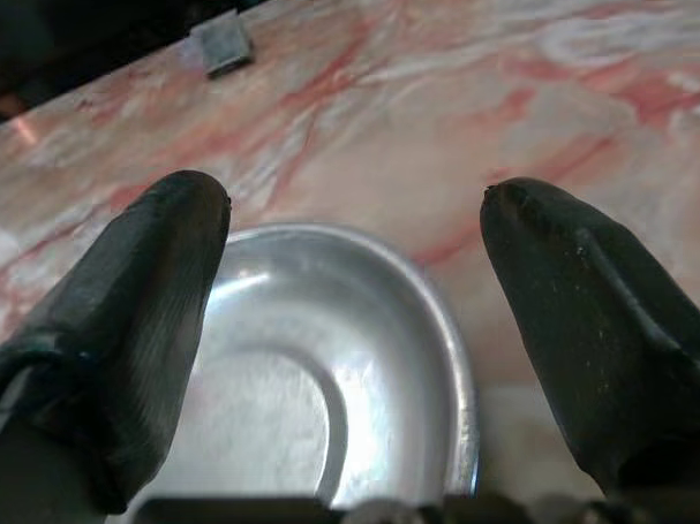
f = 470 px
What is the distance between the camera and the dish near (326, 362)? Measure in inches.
7.3 inches.
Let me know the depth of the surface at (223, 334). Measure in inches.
8.3 inches.
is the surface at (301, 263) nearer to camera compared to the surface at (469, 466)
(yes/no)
No.
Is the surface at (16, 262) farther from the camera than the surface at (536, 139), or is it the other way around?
The surface at (16, 262).
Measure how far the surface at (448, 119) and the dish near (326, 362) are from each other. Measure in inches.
7.5 inches.
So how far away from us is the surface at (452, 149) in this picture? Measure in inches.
10.8 inches.
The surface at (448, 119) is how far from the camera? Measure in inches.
11.8 inches.
